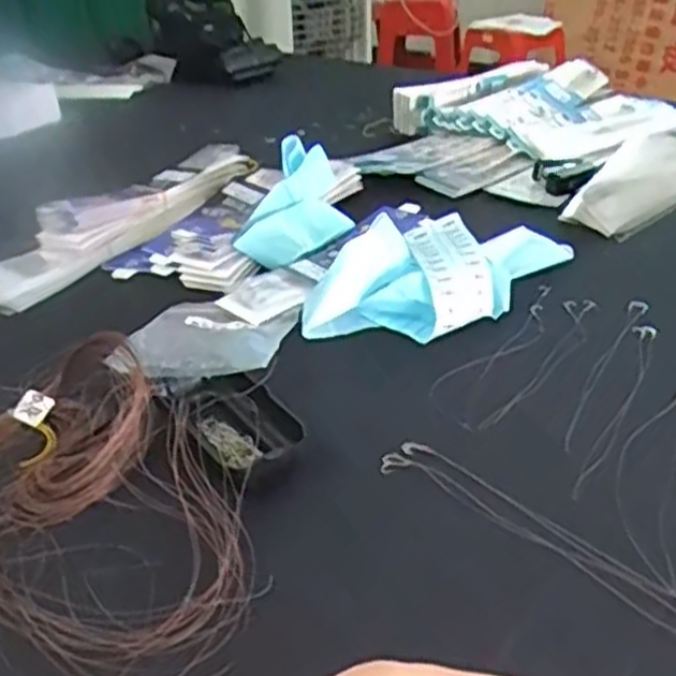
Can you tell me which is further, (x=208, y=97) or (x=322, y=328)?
(x=208, y=97)

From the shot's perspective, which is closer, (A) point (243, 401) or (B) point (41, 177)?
(A) point (243, 401)

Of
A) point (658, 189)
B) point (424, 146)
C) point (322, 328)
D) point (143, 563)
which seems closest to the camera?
point (143, 563)

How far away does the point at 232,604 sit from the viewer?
1.191ft

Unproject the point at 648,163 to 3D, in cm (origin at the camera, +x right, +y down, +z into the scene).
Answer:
(28.1, -15.8, 73.3)

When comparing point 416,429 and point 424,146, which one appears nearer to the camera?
point 416,429

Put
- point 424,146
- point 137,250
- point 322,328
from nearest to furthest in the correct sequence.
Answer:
point 322,328
point 137,250
point 424,146

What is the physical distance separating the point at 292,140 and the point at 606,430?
13.83 inches

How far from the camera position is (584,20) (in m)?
2.659

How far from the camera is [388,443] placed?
0.452 metres

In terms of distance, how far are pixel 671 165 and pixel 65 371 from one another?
21.91 inches

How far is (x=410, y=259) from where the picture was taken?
1.878 feet

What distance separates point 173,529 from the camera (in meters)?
0.409

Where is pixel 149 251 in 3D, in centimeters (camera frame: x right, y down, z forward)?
(-14.6, -6.7, 62.6)

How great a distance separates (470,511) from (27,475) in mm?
240

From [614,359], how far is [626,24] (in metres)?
2.459

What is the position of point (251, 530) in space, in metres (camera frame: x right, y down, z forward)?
(-0.042, 0.094, 0.396)

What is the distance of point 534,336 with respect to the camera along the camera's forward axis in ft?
1.783

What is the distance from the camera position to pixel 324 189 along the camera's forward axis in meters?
0.682

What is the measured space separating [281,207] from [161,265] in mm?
107

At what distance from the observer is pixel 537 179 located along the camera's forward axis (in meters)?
0.741

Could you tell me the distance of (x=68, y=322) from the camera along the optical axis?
0.633 meters

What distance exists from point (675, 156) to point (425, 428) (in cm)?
45.4
